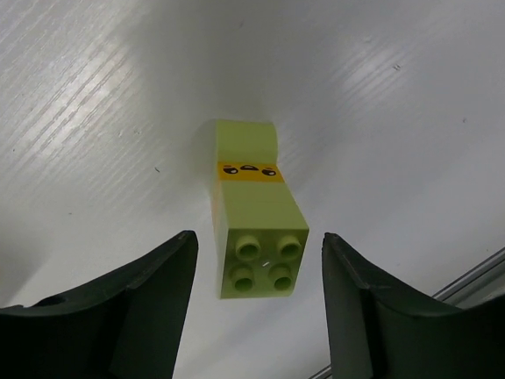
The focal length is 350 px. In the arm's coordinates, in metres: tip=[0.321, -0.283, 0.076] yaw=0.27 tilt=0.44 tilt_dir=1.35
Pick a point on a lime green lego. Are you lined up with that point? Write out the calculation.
Lime green lego: pixel (259, 220)
Spot straight below the gripper: (253, 240)
Offset right in the picture ≈ 0.000 m
Offset up in the picture ≈ 0.016 m
Picture right, in the arm's axes = (cos(yaw), sin(yaw)) = (cos(0.27), sin(0.27)) = (0.964, 0.267)
Picture up, in the arm's axes = (-sin(yaw), cos(yaw)) = (-0.267, 0.964)
Move = offset right × picture right + offset up × picture up = 0.000 × (0.964, 0.267) + 0.016 × (-0.267, 0.964) = (-0.004, 0.015) m
Goal = tip + move = (0.321, -0.283) + (-0.004, 0.015) = (0.317, -0.268) m
Distance to move = √((-0.004)² + 0.015²) = 0.016 m
Lined up (within 0.02 m)? 0.016 < 0.02, so yes
